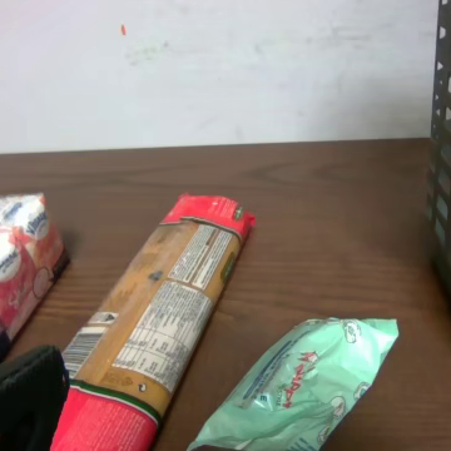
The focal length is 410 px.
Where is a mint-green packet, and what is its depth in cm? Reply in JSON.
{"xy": [310, 377], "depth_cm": 22.6}
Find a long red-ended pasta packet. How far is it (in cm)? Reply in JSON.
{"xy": [128, 351], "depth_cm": 26.7}
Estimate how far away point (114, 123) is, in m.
0.604
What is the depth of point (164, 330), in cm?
28.3
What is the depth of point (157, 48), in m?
0.543
